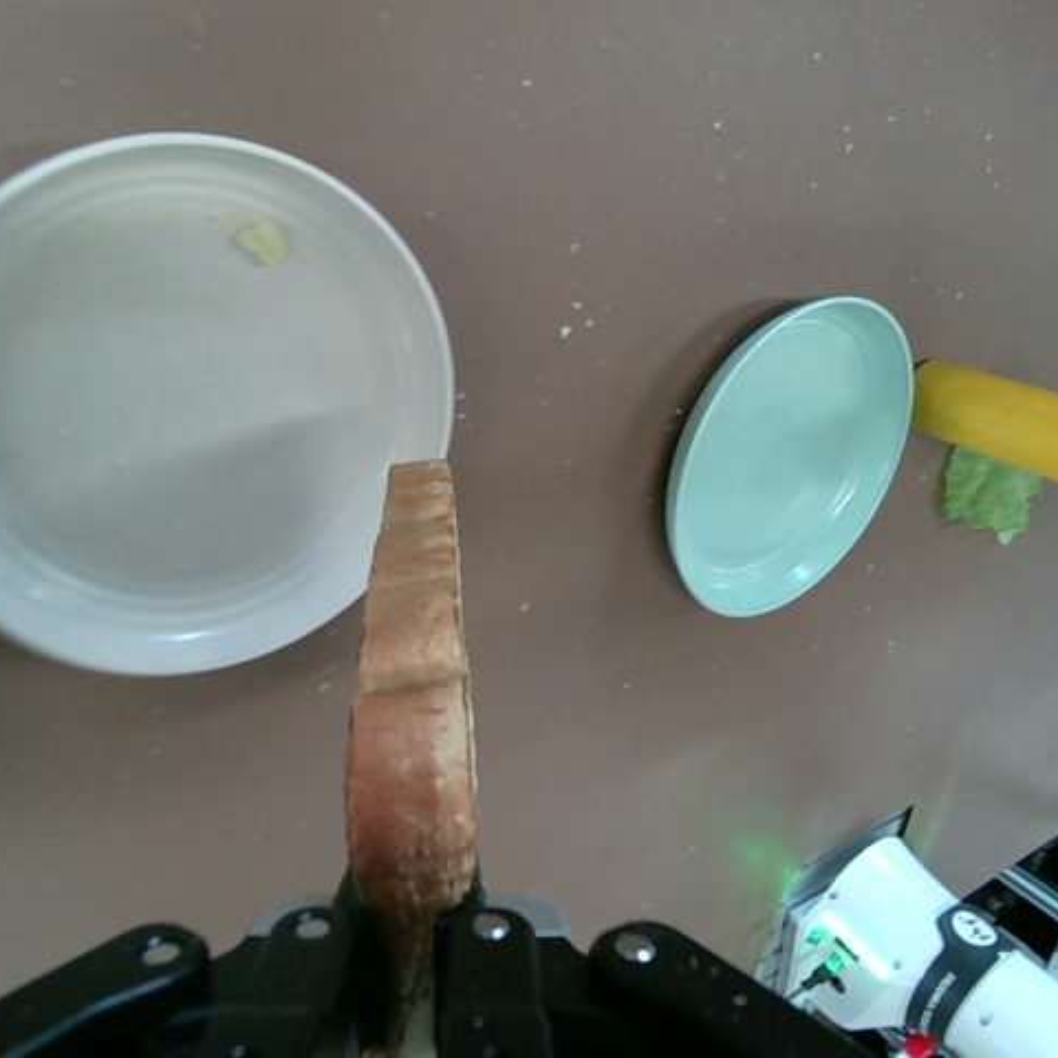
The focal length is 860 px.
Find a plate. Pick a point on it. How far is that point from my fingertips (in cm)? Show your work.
Where the fingertips would meet: pixel (419, 861), depth ≈ 16.4 cm
Plate: pixel (164, 362), depth ≈ 30.3 cm
Forward = object depth − fingertip depth = 30.3 − 16.4 = 13.9 cm
Right of the fingertips ≈ -9.9 cm
Down from the fingertips ≈ -12.5 cm
Straight-line distance = √(forward² + right² + down²) = √(13.9² + (-9.9)² + (-12.5)²) = 21.2 cm
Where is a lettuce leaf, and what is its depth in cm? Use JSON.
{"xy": [986, 490], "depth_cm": 65.6}
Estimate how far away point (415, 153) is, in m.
0.33
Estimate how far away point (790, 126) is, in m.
0.42
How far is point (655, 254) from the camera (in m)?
0.41
